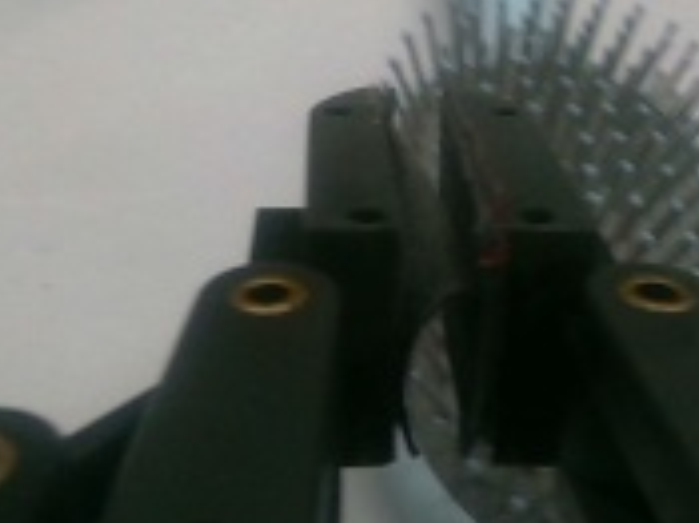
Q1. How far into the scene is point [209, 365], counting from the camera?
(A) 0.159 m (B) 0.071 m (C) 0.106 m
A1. B

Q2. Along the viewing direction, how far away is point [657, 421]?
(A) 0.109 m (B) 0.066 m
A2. B

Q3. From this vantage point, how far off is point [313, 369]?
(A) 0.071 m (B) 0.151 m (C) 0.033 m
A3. A

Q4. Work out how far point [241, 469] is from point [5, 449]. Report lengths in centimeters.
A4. 1.8 cm

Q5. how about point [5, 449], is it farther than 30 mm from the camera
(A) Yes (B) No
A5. A

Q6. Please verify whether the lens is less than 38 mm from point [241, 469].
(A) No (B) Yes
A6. A

